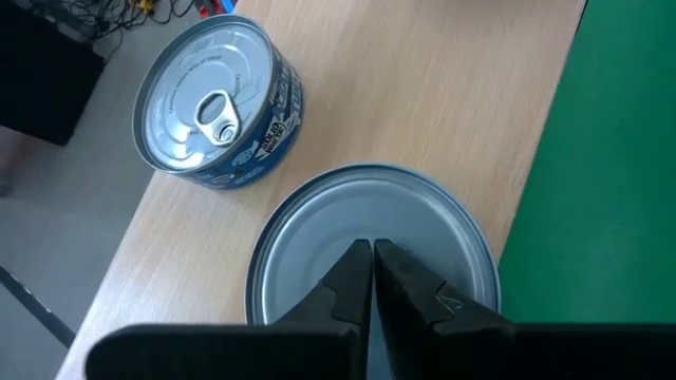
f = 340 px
Question: the surface at (145, 147) vs the surface at (551, 27), which is further away
a) the surface at (145, 147)
b) the surface at (551, 27)
Answer: a

Question: Guess how far the surface at (18, 33) is from the lens.
a) 341.6 centimeters
b) 169.4 centimeters
Answer: b

Question: The surface at (79, 32) vs the surface at (218, 230): how much deeper into the scene is the first?
a) 191.4 centimeters
b) 388.7 centimeters
c) 789.1 centimeters
Answer: a

Question: Estimate the distance that separates the surface at (551, 27) and the surface at (145, 147).
a) 19.5 centimeters
b) 63.3 centimeters
c) 10.8 centimeters
d) 35.1 centimeters
Answer: a

